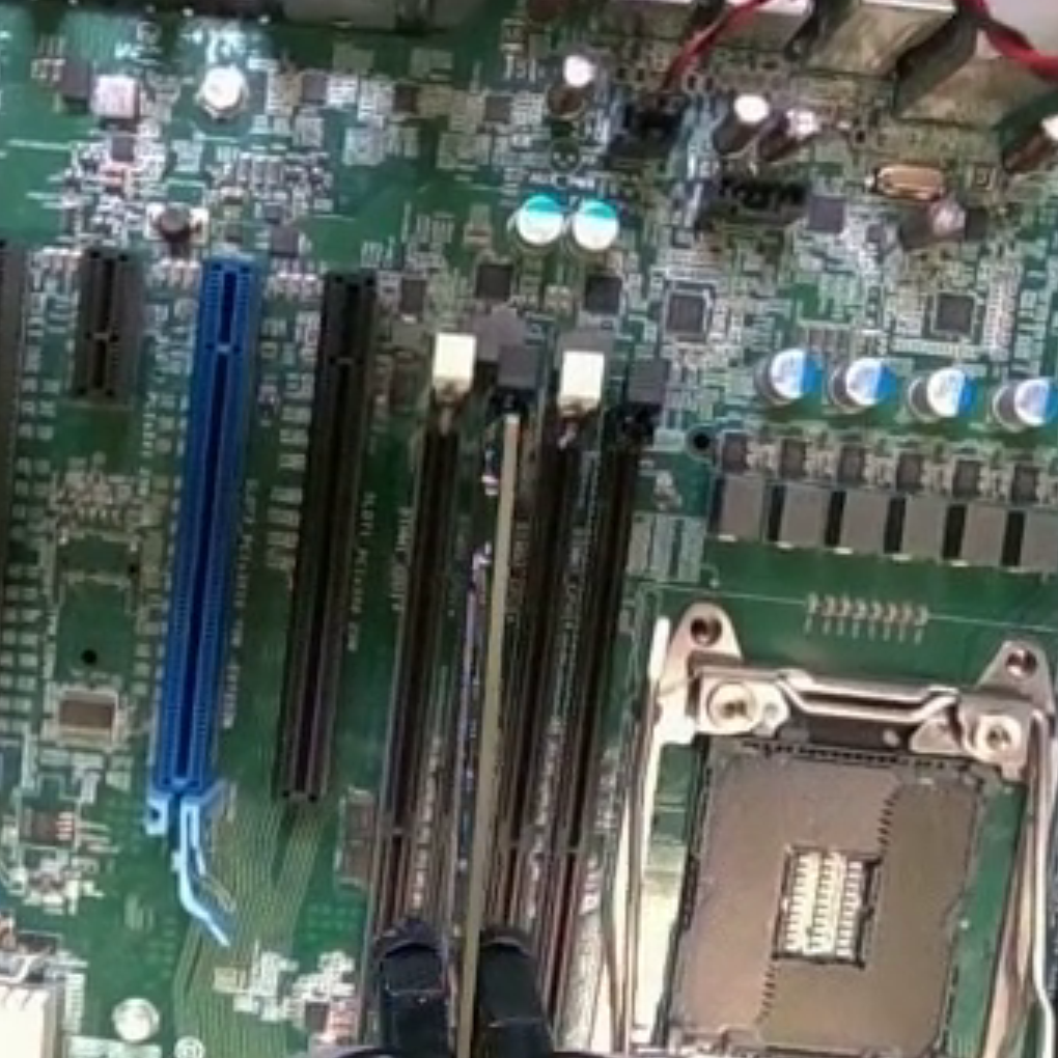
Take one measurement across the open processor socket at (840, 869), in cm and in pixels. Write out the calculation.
Real size: about 7.4 cm
Edges: (629, 848), (1044, 891)
Size in the image = sqrt((1044 - 629)^2 + (891 - 848)^2) = 417 px
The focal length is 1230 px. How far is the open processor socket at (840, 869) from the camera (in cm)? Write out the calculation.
Distance = focal length * real size / size in the image = 1230 * 7.4 / 417 = 21.8 cm
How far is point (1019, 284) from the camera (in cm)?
20.9
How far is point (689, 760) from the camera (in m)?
0.216
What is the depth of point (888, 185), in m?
0.207
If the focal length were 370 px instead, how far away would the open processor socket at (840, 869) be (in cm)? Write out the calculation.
Distance = focal length * real size / size in the image = 370 * 7.4 / 417 = 6.6 cm
